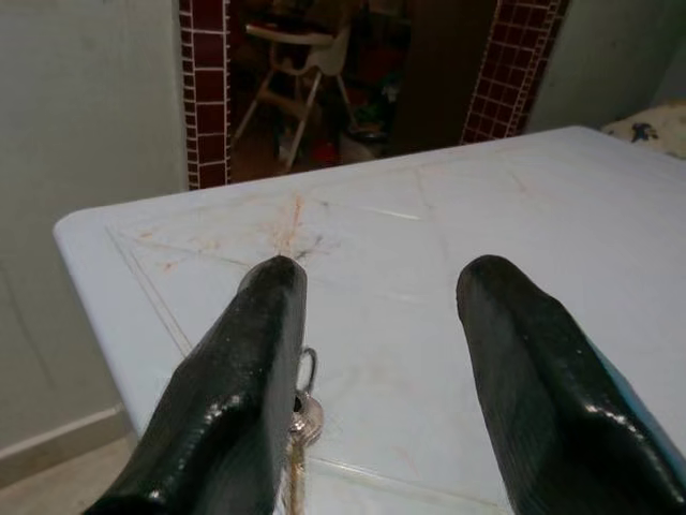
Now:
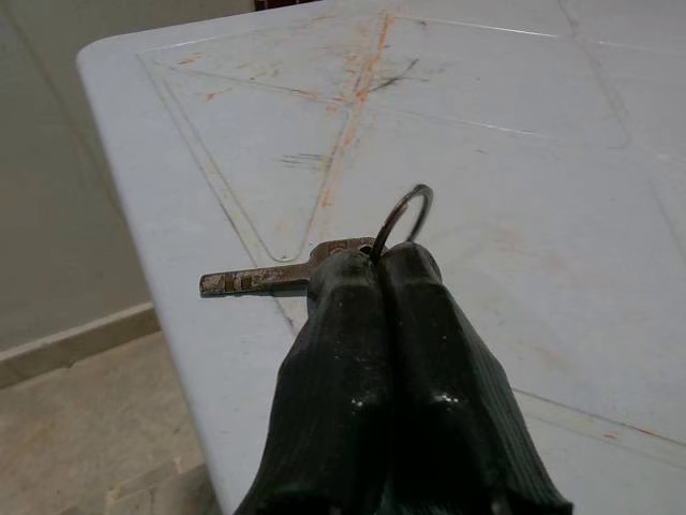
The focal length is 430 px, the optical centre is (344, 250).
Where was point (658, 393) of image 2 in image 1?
[460, 469]
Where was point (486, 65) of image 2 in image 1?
[370, 241]
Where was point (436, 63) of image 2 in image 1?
[335, 239]
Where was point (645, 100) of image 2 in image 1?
hidden
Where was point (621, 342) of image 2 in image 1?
[442, 440]
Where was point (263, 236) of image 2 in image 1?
hidden
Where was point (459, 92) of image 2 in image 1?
[350, 264]
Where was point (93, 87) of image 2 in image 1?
[72, 256]
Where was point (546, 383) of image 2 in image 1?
[396, 469]
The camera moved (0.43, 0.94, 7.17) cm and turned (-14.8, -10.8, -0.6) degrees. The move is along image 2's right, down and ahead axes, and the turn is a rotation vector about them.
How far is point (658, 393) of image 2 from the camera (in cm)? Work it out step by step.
Match in image 1: (460, 469)
Lens distortion: small
Corrected for the turn = (460, 469) rotated by (14.8, 10.8, 0.6) degrees = (536, 354)
Parallax in x = 536 - 658 = -122 px
Pixels from centre = 536 - 344 = 192 px
Depth = (focal length × move right - pixels from centre × move ahead) / parallax = (430 × 0.43 - 192 × 7.17) / (-122) = (184.9 - 1376.64) / (-122) = -1191.74 / (-122) = 9.8 cm
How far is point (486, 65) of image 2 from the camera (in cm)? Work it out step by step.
Match in image 1: (370, 241)
Lens distortion: small
Corrected for the turn = (370, 241) rotated by (14.8, 10.8, 0.6) degrees = (457, 125)
Parallax in y = 125 - 65 = 60 px
Pixels from centre = 125 - 250 = -125 px
Depth = (focal length × move down - pixels from centre × move ahead) / parallax = (430 × 0.94 - (-125) × 7.17) / 60 = (404.2 - (-896.25)) / 60 = 1300.45 / 60 = 21.7 cm
